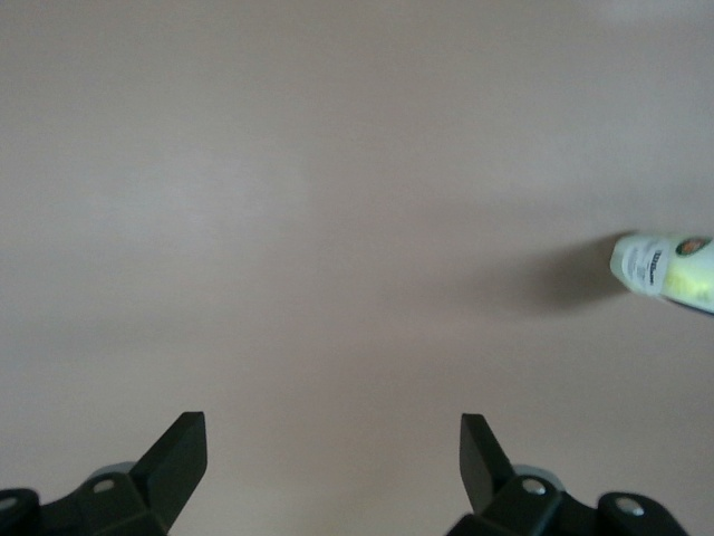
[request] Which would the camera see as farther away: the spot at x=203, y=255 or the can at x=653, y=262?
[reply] The spot at x=203, y=255.
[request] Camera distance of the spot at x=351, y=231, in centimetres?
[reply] 51.8 centimetres.
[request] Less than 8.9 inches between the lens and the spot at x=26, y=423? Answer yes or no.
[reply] No.
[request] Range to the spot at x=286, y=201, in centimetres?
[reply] 51.2 centimetres.
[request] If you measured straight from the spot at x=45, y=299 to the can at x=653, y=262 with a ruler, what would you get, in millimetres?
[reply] 697 millimetres.
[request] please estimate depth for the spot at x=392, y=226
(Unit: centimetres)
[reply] 51.6 centimetres.
